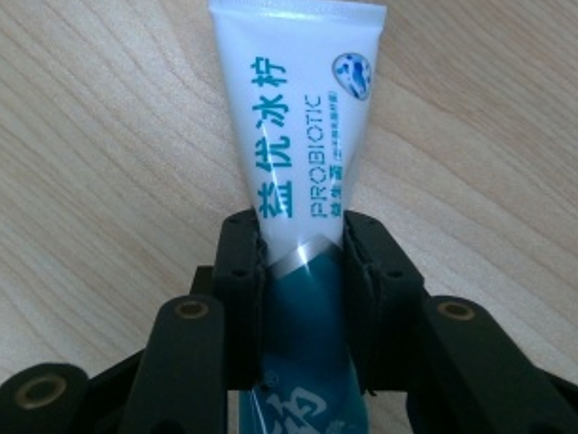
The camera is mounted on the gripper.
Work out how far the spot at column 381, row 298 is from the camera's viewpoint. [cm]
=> ~7.2 cm
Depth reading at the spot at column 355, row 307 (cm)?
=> ~8.1 cm
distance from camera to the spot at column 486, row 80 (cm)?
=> ~12.3 cm
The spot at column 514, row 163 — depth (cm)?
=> ~12.2 cm
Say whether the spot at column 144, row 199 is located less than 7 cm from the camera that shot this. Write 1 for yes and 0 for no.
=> 0
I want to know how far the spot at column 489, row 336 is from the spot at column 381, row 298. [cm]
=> ~1.7 cm
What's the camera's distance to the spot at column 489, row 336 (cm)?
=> ~6.4 cm
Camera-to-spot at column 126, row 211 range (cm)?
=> ~11.4 cm
